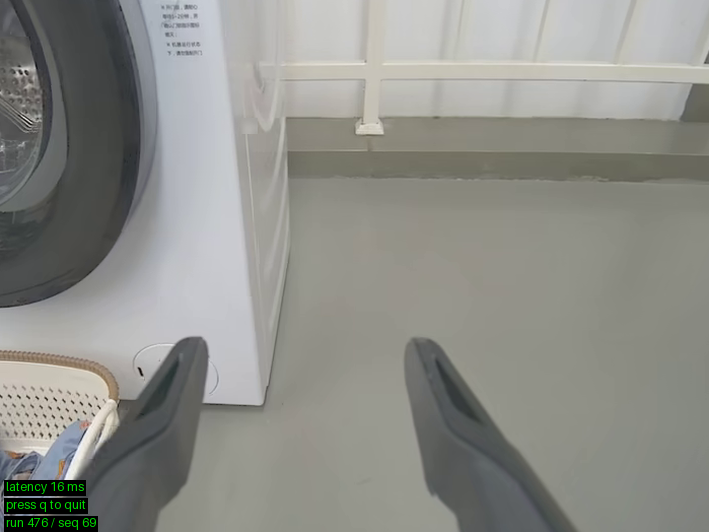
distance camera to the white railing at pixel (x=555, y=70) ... 1205 millimetres
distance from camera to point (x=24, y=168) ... 436 millimetres
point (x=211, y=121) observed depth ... 409 millimetres
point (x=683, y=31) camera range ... 1230 millimetres
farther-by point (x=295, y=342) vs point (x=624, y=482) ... 163 millimetres
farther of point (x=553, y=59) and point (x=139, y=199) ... Point (x=553, y=59)
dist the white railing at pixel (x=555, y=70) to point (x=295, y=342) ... 898 millimetres
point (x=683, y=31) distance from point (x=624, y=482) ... 1101 millimetres
